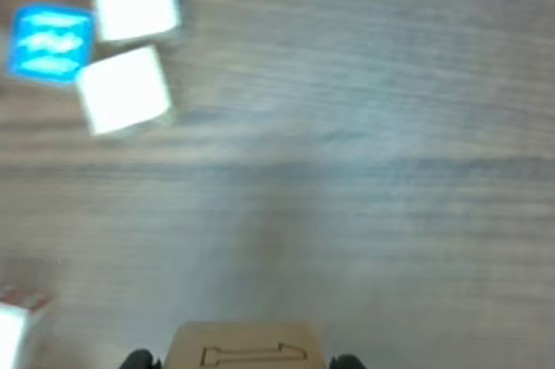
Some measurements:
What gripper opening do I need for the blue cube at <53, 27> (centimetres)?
approx. 3.5 centimetres
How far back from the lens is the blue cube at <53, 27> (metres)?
approx. 0.223 metres
